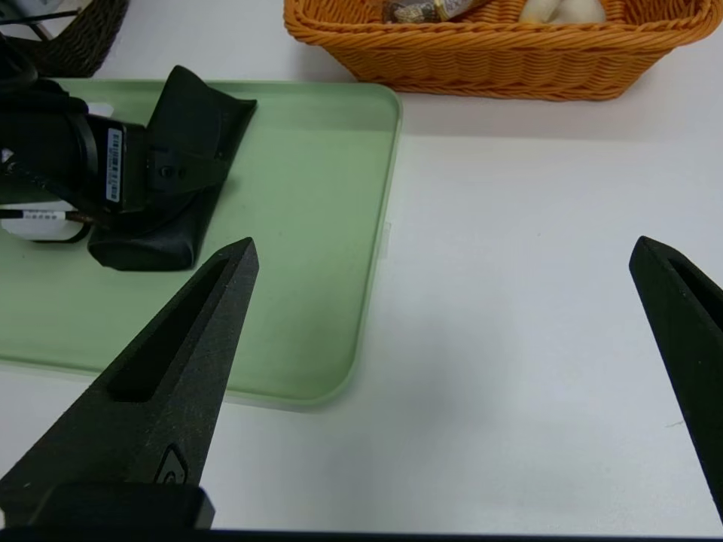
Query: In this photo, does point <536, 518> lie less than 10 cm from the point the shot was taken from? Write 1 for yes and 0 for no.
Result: 0
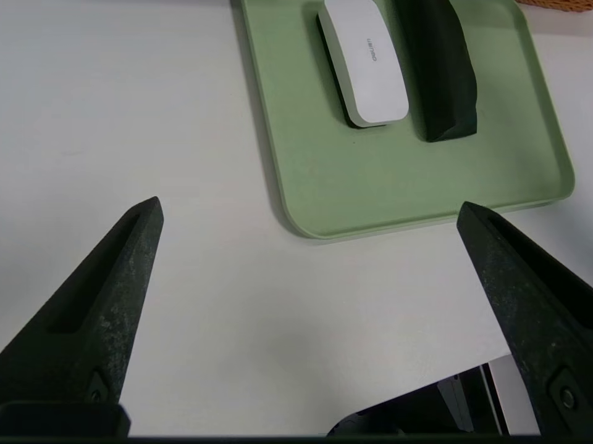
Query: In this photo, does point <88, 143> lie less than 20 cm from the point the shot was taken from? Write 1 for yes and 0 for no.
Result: 0
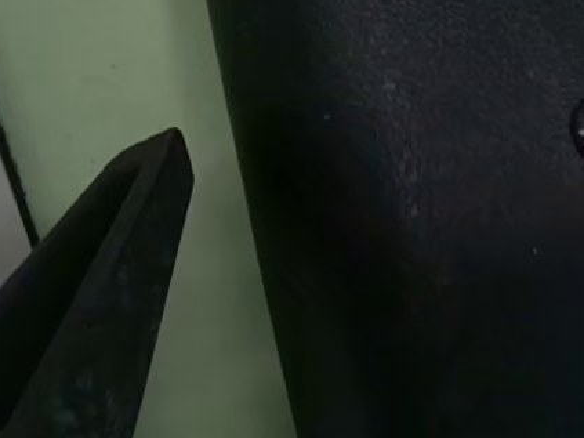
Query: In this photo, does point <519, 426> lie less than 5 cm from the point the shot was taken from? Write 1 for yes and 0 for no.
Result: 0
